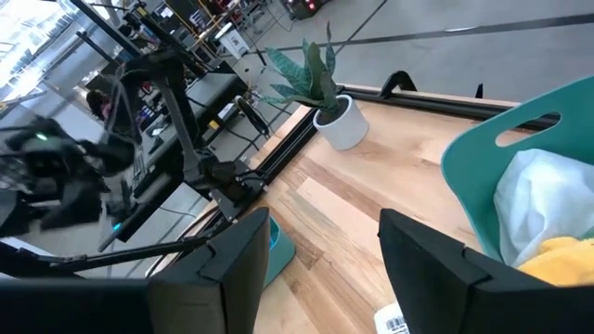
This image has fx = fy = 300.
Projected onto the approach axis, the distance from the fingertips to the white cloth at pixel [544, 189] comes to 0.160m.
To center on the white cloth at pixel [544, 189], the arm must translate right.
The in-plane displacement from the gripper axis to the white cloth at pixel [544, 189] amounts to 0.220m to the right and 0.061m down.
